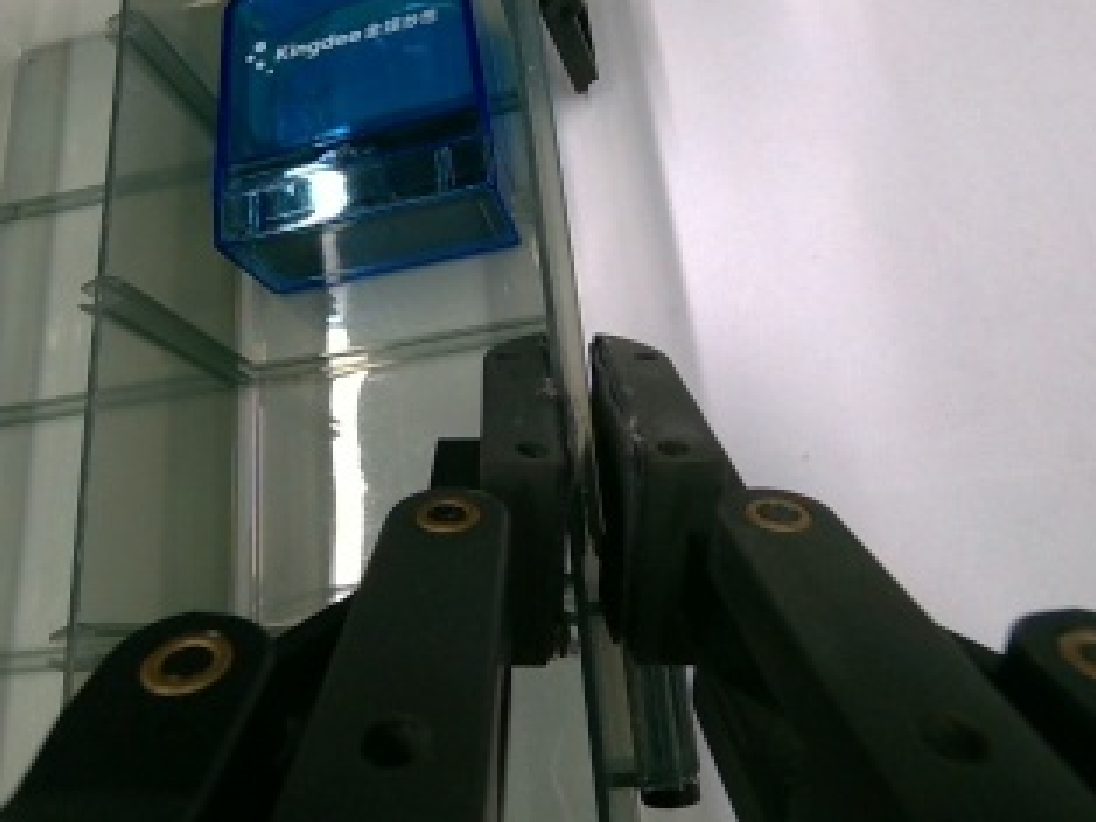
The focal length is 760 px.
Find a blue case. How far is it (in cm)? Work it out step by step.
Location: (355, 162)
Endpoints: (219, 149), (483, 96)
Apparent span = sqrt((483 - 219)^2 + (149 - 96)^2) = 269 px
Actual span: about 4.8 cm
Distance = focal length * actual span / apparent span = 760 * 4.8 / 269 = 13.6 cm
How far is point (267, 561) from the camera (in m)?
0.134
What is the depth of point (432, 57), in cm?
12.9
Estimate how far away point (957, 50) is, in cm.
13.5
